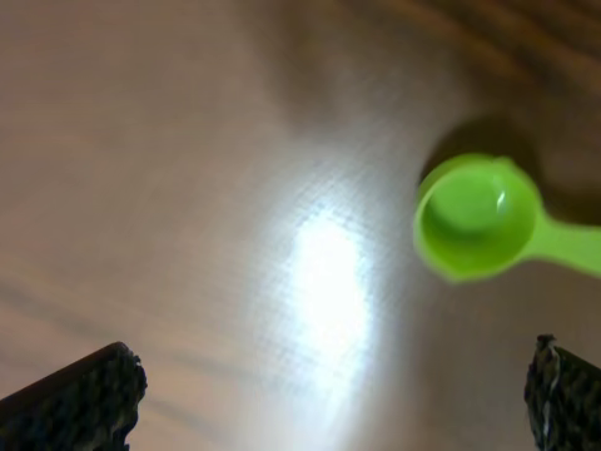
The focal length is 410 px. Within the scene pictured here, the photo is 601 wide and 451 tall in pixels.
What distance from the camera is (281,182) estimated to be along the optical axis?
178mm

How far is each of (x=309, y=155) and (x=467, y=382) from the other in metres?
0.137

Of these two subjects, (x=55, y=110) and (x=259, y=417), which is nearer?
(x=55, y=110)

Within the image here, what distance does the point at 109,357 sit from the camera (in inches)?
3.53

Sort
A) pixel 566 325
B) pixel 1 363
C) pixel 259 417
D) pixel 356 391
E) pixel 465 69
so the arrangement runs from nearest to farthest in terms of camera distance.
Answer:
1. pixel 465 69
2. pixel 566 325
3. pixel 356 391
4. pixel 259 417
5. pixel 1 363

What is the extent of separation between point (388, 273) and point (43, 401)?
140 millimetres

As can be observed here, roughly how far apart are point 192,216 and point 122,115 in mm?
52

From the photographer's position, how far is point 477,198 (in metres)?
0.157

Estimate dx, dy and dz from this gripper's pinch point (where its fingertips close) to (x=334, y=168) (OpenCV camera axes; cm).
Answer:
(0.7, -5.8, 7.6)

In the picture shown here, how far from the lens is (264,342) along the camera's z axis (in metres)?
0.213

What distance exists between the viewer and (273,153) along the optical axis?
17.4 centimetres

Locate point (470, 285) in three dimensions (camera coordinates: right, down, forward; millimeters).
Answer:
(77, 27, 178)

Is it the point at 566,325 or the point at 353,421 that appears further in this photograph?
the point at 353,421

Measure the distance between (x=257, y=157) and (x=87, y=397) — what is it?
0.115m

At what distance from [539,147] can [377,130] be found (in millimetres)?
63

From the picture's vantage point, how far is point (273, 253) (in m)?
0.192

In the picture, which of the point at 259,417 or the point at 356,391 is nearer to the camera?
the point at 356,391

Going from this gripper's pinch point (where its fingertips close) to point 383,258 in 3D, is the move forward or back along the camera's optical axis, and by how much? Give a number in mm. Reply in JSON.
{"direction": "forward", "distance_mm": 86}

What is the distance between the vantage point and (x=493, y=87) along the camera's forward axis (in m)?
0.146

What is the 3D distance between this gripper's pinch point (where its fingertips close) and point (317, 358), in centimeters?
12.0

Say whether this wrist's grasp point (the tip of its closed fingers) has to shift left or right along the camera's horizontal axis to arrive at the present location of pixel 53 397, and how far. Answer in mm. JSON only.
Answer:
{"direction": "left", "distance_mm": 50}

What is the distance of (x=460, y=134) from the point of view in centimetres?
15.5

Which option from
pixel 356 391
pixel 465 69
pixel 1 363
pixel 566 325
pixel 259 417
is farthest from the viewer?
pixel 1 363

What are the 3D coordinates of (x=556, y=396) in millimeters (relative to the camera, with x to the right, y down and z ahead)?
(54, 36, 80)

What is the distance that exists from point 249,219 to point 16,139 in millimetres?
113

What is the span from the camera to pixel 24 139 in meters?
0.196

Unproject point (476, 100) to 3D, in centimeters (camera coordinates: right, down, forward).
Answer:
(6.7, -4.7, 14.9)
